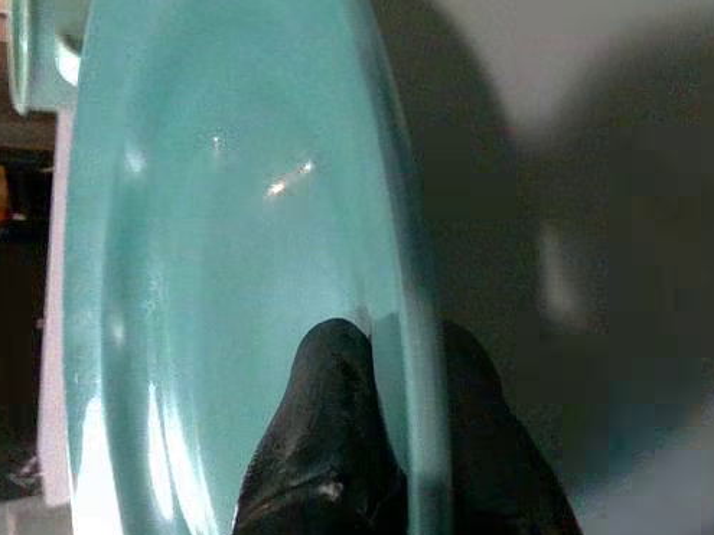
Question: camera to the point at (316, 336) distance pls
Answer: About 80 mm from the camera.

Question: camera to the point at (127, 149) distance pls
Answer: About 185 mm from the camera.

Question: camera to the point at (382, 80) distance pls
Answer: About 65 mm from the camera.

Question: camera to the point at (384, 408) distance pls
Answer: About 71 mm from the camera.

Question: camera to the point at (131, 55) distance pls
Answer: About 162 mm from the camera.

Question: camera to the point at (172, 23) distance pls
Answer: About 145 mm from the camera.

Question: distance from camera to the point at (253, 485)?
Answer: Roughly 65 mm.

